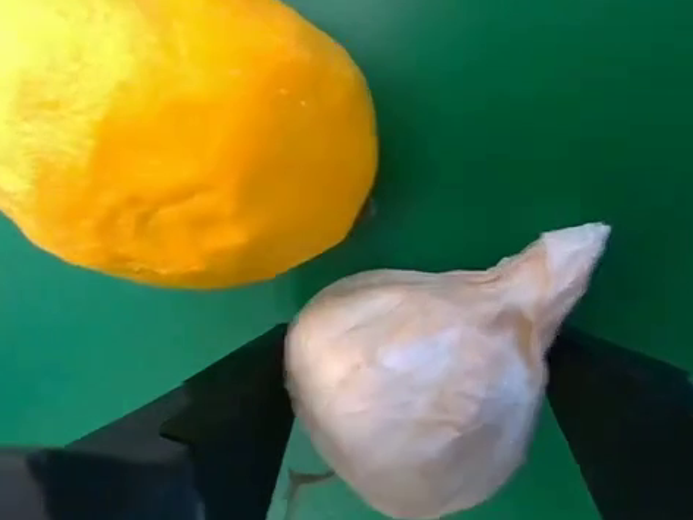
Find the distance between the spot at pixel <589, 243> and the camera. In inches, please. Looks like 3.3 in.
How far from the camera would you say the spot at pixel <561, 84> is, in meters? 0.089 m from the camera.
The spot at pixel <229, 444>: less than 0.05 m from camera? No.
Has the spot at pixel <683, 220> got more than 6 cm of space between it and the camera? Yes.
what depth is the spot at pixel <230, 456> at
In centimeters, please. The camera is 6.8 cm from the spot at pixel <230, 456>.
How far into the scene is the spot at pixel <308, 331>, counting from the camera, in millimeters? I'd say 81 mm.
